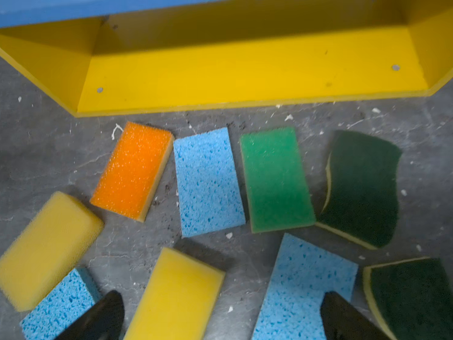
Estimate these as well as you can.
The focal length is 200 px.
Lining my fingers up with the thick yellow foam sponge at (44,254) takes a sideways move of 8 inches left.
The orange sponge at (131,177) is positioned to the gripper's left.
For alignment with the light blue sponge at (210,200), the direction of travel is left.
